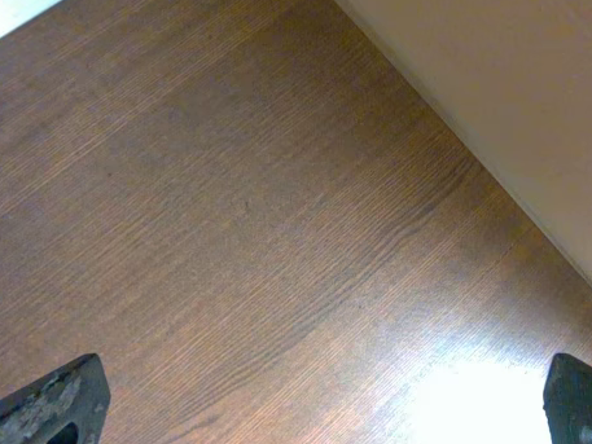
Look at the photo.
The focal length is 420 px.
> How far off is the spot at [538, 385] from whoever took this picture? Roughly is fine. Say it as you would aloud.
nine centimetres
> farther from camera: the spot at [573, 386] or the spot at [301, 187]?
the spot at [301, 187]
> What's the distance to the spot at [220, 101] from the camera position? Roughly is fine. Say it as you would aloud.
forty-four centimetres
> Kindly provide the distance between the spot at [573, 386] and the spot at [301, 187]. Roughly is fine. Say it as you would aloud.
thirty-six centimetres
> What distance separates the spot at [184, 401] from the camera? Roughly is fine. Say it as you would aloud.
thirty-nine centimetres
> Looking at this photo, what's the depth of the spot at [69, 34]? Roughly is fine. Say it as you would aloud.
forty-five centimetres
